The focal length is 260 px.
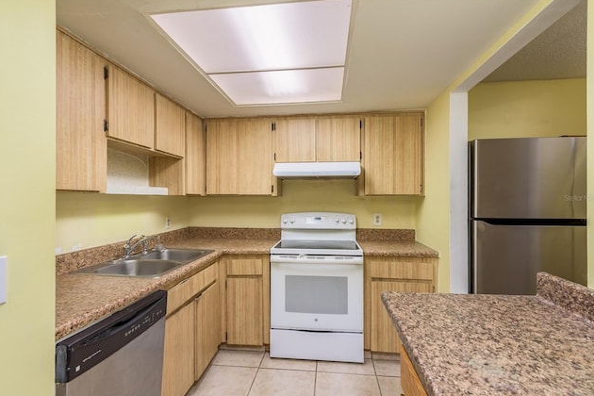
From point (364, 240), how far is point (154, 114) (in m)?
2.13

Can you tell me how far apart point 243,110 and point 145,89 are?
841 millimetres

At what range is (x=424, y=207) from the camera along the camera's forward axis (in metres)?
2.38

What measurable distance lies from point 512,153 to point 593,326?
45.9 inches

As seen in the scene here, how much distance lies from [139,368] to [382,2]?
186cm

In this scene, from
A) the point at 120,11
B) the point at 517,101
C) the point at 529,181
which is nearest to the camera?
the point at 120,11

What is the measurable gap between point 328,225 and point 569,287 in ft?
6.06

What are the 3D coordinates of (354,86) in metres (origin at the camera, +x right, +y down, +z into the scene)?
(0.41, -0.80, 1.88)

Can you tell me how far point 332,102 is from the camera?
7.20 ft

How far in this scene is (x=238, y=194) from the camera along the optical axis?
2.58 meters

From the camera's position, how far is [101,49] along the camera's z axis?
1397 mm

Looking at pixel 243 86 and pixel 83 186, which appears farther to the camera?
pixel 243 86

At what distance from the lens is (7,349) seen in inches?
24.6

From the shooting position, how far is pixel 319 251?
217 centimetres

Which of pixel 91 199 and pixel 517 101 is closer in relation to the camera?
pixel 91 199

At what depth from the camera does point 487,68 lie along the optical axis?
1.54 meters

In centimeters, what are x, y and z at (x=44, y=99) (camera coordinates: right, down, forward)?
(-69, -27, 71)

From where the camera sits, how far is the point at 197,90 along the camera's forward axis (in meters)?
1.94

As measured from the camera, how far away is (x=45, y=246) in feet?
2.37

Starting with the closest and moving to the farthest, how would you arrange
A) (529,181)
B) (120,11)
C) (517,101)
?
(120,11) < (529,181) < (517,101)

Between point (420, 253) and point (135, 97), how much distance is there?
7.64 ft

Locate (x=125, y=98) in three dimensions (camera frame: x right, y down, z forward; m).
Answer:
(-1.04, -0.60, 1.58)
